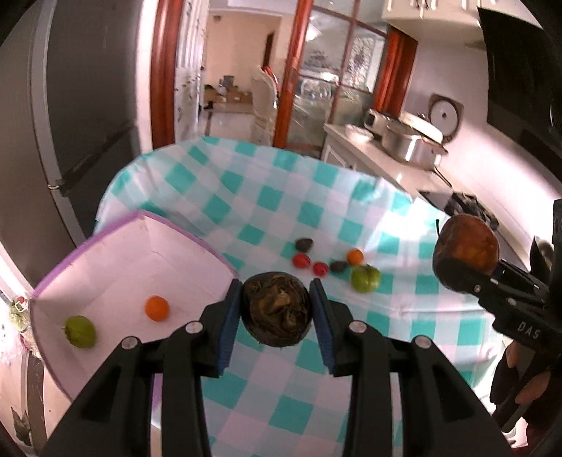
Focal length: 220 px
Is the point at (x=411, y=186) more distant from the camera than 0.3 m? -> Yes
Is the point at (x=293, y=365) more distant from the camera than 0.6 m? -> No
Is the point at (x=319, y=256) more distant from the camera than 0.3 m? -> Yes
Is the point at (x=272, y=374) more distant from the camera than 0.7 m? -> No
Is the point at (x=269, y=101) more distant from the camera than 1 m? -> Yes
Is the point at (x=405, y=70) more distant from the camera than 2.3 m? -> No
